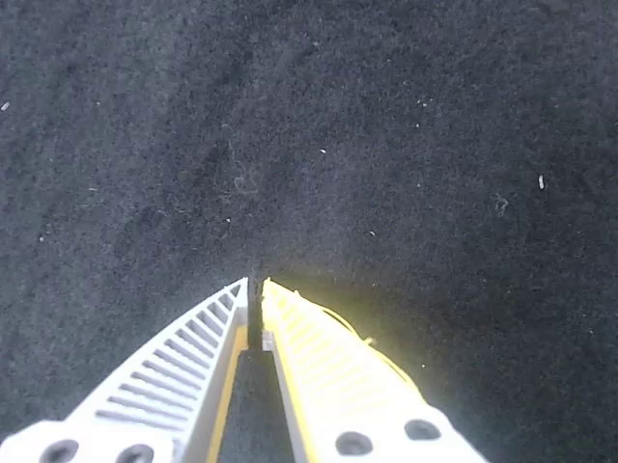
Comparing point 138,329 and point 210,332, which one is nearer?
point 210,332

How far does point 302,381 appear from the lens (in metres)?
0.087

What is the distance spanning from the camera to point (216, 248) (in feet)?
0.443

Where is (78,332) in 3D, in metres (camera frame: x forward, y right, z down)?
(0.135, -0.067, 0.033)

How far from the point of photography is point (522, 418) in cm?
12.9

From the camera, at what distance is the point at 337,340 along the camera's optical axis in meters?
0.097

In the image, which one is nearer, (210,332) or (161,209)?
(210,332)

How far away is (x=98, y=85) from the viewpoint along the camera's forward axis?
0.459 feet

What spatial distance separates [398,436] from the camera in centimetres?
7.1

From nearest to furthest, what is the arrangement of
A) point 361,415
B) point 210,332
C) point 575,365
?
point 361,415
point 210,332
point 575,365

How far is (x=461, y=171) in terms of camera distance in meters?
0.135

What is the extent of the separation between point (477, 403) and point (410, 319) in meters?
0.031

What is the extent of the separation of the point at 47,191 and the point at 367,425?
0.119 m

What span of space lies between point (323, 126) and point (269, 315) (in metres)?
0.061

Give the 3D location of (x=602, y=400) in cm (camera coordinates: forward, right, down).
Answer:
(12.9, 8.9, 5.2)

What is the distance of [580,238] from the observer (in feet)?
0.435

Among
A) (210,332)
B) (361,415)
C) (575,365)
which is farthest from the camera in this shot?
(575,365)

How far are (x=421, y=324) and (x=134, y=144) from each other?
0.104 meters

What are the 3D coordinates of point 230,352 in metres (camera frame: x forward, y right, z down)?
(0.102, -0.016, 0.029)

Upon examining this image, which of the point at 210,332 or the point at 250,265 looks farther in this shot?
the point at 250,265

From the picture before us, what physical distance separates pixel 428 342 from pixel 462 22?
3.93 inches

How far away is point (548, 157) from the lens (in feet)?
0.442
